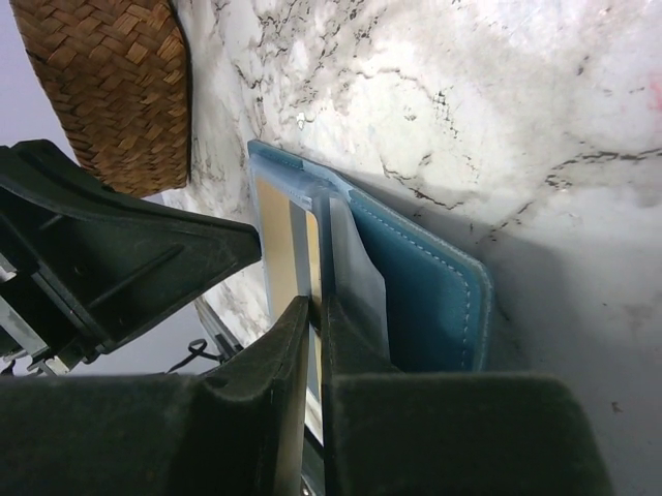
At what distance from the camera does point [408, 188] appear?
0.108 m

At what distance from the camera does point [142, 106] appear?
0.264 m

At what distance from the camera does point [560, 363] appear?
0.084 m

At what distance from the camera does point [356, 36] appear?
0.106 m

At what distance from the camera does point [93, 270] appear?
0.185 m

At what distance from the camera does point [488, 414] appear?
0.032 m

